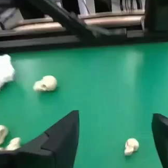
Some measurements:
**Where does the small beige skull at 131,146 sit, left or right, with respect to the gripper?**
right

**Tool tip moves 2 centimeters along its heading. Still short of the small beige skull at 131,146 afterwards?**
yes

